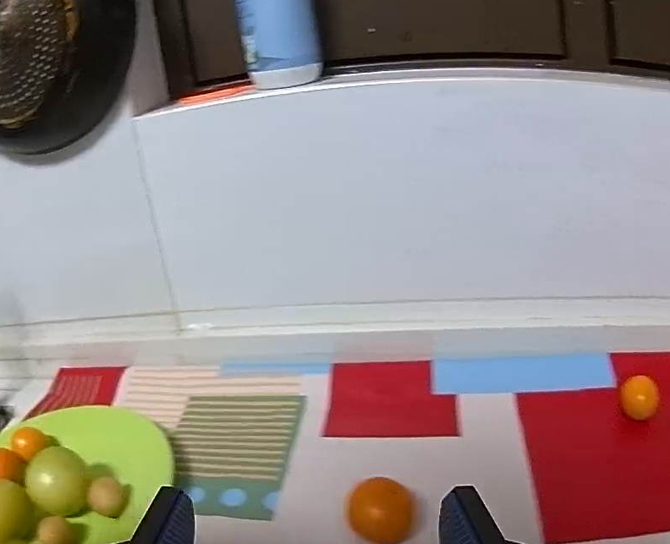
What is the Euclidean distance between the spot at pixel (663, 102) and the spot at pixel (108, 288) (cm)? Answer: 52.3 cm
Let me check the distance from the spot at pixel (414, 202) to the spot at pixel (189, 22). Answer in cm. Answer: 26.7 cm
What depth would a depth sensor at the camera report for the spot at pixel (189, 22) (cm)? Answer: 43.5 cm
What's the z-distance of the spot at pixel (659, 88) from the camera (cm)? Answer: 34.6 cm
